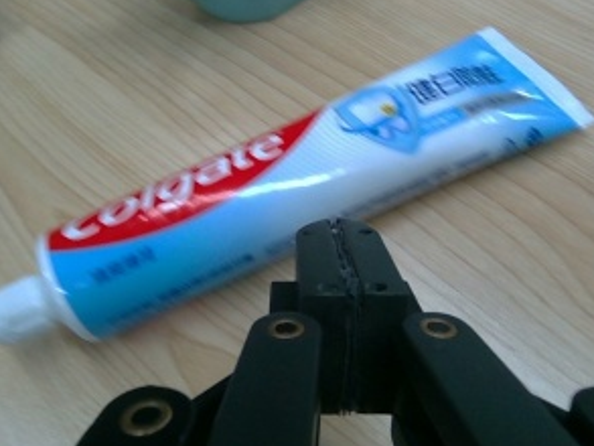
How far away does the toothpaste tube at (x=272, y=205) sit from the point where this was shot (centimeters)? ~13.4 cm
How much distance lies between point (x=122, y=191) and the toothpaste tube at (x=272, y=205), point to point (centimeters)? ~7.8 cm
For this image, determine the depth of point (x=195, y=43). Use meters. ~0.216 m
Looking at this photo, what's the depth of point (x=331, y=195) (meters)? ~0.139 m
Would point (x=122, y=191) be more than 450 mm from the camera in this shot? no
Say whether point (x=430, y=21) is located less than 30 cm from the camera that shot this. yes
